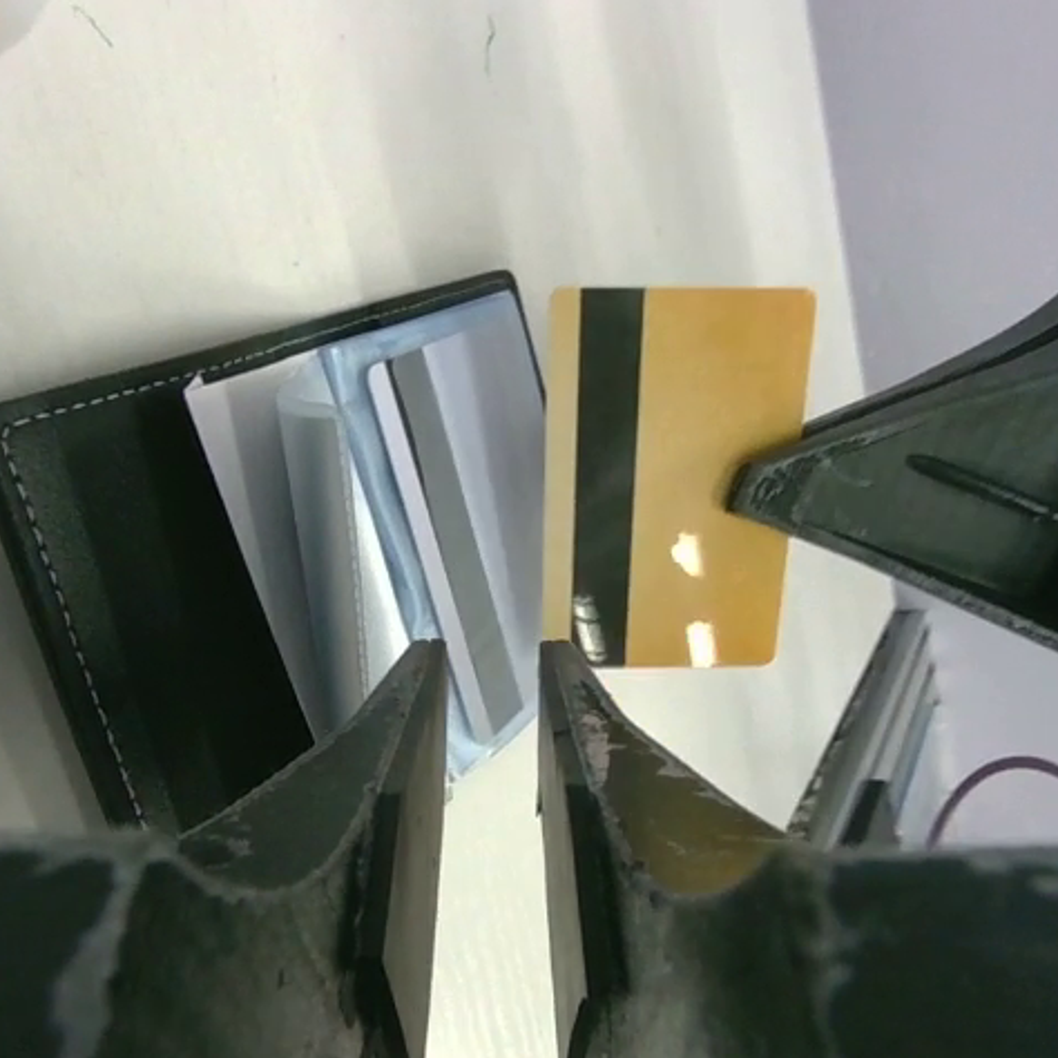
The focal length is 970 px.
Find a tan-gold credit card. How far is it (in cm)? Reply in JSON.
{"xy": [675, 362], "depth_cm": 19.6}
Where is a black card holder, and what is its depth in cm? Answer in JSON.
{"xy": [190, 726], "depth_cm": 14.7}
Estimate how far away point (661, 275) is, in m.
0.339
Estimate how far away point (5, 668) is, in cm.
13.5
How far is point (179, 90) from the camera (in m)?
0.168
